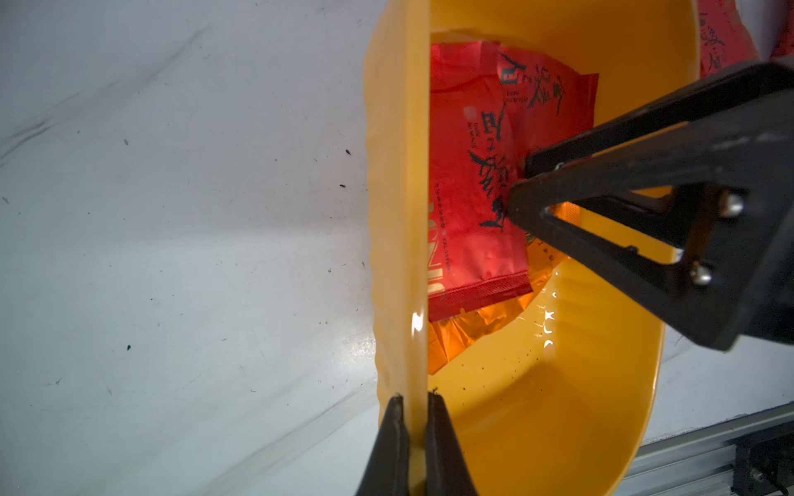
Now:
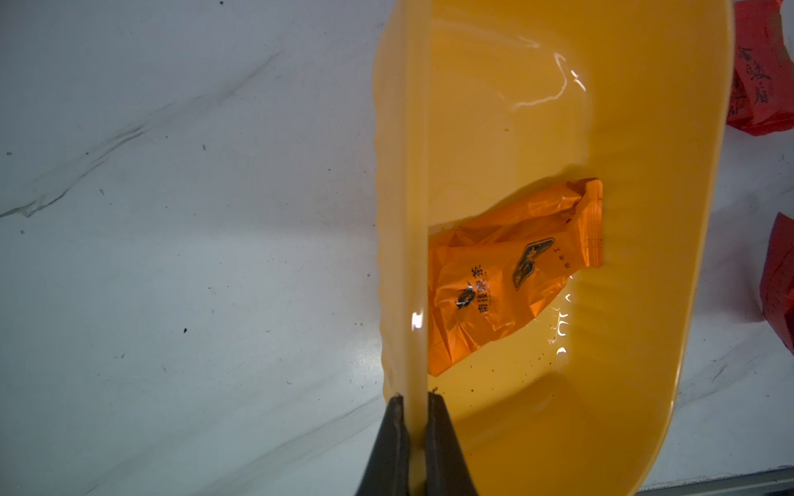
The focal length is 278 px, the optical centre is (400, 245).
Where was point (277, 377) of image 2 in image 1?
[239, 386]
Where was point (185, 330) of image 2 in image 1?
[128, 347]
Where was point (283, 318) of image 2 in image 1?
[239, 324]
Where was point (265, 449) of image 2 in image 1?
[234, 461]
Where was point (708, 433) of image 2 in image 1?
[672, 393]
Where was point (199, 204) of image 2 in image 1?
[128, 208]
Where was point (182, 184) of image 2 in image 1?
[104, 185]
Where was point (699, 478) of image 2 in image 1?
[665, 435]
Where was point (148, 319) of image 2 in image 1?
[83, 339]
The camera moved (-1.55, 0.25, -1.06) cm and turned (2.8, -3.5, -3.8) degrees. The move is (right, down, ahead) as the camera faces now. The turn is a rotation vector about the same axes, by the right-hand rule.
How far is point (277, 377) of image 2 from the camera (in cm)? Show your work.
Same point in image 1: (239, 386)
Lens distortion: small, but non-square pixels can throw off triangulation
Estimated depth ~ 20.8 cm
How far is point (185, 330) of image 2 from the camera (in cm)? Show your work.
Same point in image 1: (128, 347)
Lens distortion: small
Without the rotation = (128, 347) rotated by (-2.8, 3.5, 3.8) degrees = (149, 339)
Disparity in x = 149 - 185 = -36 px
Pixels from centre = 149 - 400 = -251 px
Depth = (focal length * move right - pixels from centre * move ahead) / disparity = (278 * (-1.55) - (-251) * (-1.06)) / (-36) = (-430.9 - 266.06) / (-36) = -696.96 / (-36) = 19.4 cm
